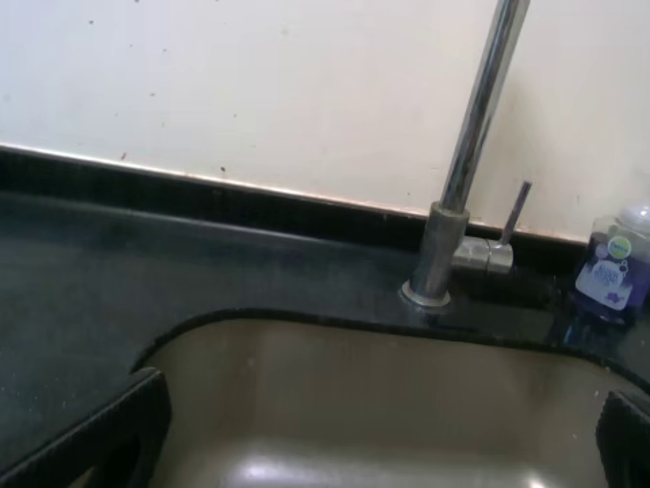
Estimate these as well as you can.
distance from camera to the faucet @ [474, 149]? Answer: ~14 in
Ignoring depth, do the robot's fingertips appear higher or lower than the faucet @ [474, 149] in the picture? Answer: lower
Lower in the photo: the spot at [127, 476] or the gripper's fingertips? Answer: the spot at [127, 476]
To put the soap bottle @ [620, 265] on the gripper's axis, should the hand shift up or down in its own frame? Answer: down
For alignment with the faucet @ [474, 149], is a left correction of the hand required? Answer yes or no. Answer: no
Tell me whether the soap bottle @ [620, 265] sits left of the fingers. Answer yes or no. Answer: no
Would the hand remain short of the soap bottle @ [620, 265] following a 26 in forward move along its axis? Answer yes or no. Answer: no
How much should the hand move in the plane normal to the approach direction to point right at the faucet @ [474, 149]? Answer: right: 3 in, down: 1 in
